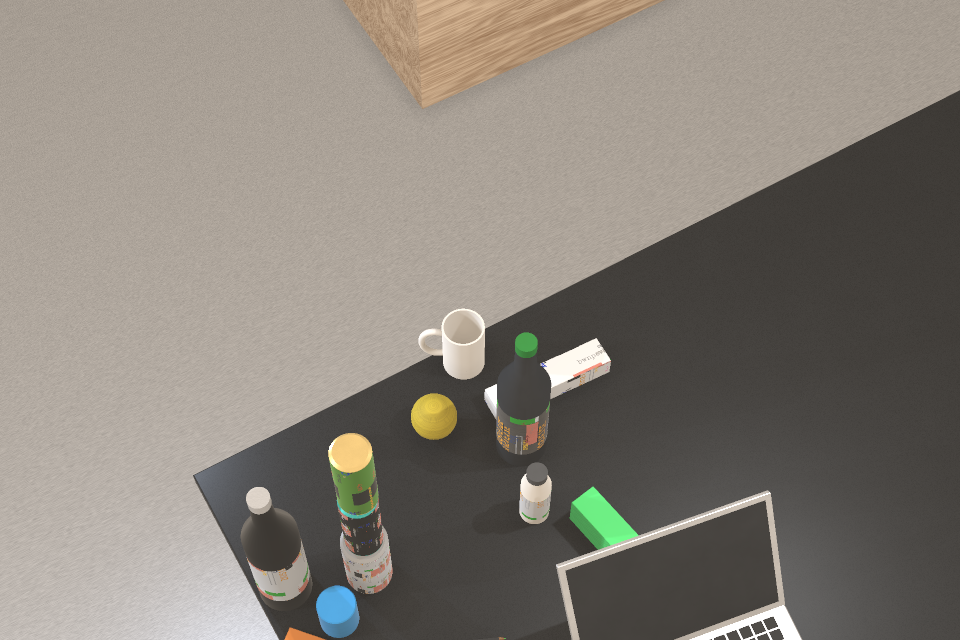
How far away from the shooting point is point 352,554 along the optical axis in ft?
6.412

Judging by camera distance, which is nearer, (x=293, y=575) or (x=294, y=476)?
(x=293, y=575)

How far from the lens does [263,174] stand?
343.4 centimetres

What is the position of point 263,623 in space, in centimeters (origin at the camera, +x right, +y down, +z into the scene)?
(-42.8, 60.1, 285.3)

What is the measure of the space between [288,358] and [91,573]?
0.618m

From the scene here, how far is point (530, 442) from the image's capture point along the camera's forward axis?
2094 mm

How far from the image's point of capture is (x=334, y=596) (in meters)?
1.989

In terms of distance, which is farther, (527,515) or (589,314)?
(589,314)

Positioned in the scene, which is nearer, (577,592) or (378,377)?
(577,592)

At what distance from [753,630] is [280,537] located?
0.673 meters

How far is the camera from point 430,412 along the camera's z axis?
6.986ft

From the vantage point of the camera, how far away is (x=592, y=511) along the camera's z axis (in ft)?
6.749

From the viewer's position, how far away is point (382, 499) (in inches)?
83.86

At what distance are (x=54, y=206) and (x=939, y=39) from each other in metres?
2.226

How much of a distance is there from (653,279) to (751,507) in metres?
0.506

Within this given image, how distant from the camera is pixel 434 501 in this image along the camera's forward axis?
212.8 centimetres

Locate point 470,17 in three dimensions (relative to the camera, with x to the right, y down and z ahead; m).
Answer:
(-0.022, -0.705, 3.360)
